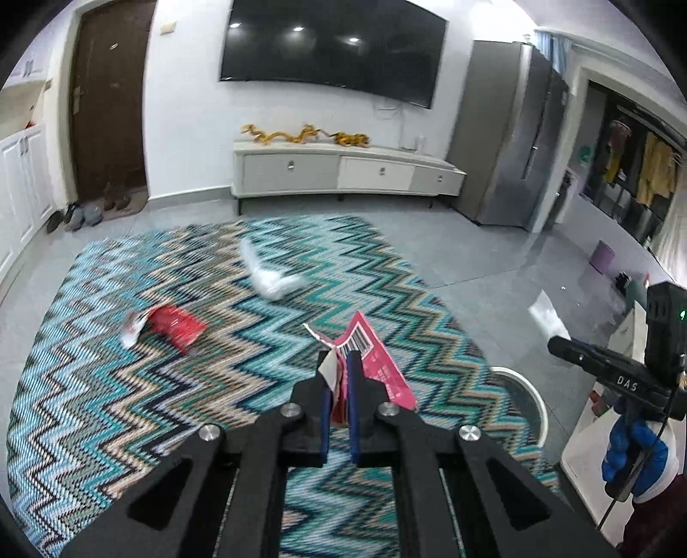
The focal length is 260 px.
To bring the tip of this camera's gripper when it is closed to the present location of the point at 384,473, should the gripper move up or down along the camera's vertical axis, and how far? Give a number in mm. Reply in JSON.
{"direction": "down", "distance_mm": 114}

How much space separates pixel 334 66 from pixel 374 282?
1.65 m

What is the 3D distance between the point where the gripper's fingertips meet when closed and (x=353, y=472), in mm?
120

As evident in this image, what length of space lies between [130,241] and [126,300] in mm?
174

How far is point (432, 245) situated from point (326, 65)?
1.35 meters

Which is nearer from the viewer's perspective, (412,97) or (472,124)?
(412,97)

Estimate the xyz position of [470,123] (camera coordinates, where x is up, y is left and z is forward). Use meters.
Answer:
(1.431, -1.129, 1.735)

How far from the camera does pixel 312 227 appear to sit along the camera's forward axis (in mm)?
467

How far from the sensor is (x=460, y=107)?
5.756 ft

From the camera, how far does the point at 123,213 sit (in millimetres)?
1343

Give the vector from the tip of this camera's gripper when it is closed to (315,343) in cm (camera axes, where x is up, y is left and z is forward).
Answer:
(-2.2, 2.5, 14.2)

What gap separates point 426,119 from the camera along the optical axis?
1.77 m

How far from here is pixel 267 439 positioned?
0.06m

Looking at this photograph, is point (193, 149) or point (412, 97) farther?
point (412, 97)

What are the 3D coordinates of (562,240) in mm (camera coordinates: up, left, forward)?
(655, -2975, 2548)

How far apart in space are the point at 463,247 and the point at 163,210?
2024mm

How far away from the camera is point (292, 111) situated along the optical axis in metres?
1.40

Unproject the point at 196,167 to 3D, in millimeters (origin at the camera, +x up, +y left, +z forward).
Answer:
(788, 928, 1391)

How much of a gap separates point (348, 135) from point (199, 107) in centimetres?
99.0

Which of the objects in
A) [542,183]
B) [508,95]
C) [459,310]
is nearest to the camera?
[459,310]

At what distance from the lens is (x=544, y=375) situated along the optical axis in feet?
2.83

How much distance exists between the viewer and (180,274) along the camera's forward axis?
1.052ft

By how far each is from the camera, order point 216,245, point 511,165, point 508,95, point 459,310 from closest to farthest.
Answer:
point 216,245
point 459,310
point 508,95
point 511,165

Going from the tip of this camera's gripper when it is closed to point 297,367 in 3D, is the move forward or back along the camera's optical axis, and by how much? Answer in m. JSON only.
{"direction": "forward", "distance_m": 0.117}

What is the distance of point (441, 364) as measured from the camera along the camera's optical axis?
270 mm

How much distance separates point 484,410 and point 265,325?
10.06 inches

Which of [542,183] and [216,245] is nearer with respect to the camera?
[216,245]
